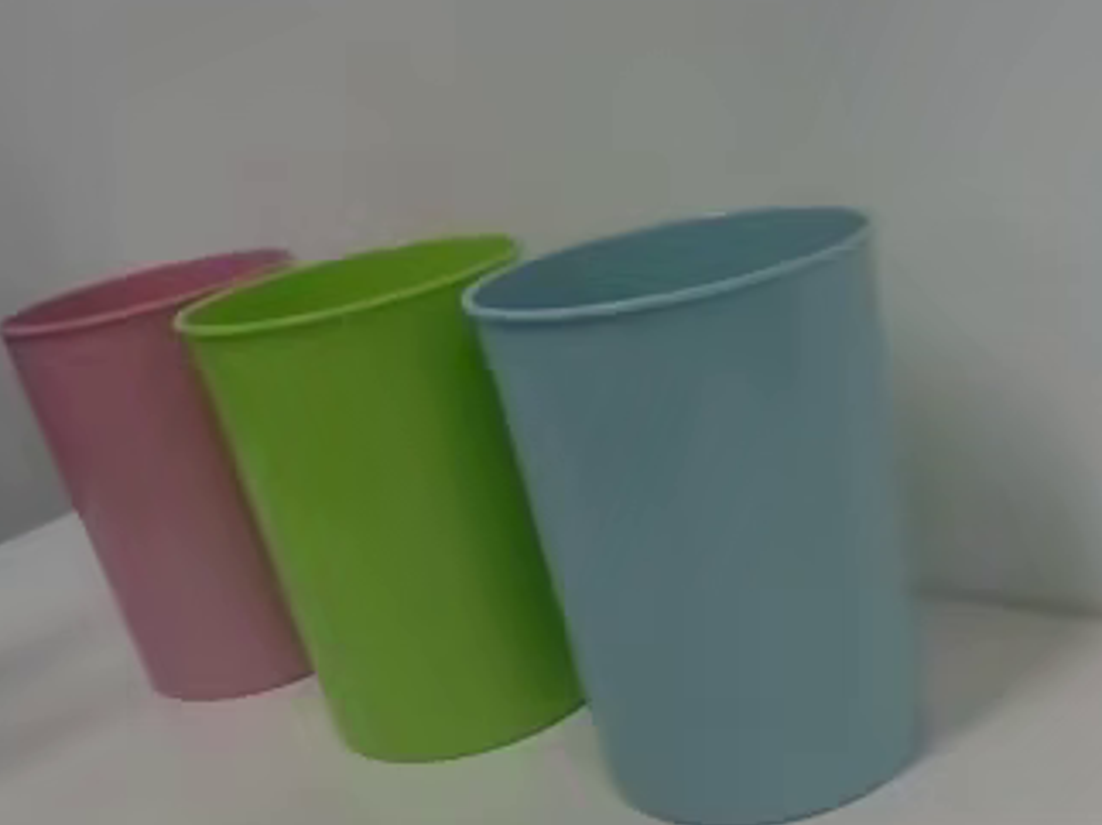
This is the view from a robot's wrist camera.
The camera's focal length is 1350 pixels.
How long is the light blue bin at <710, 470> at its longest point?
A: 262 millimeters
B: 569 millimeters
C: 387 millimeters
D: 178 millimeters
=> A
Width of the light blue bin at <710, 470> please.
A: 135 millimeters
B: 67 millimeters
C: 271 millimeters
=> A
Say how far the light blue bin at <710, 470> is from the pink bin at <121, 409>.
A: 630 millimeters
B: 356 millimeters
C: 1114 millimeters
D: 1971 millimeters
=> B
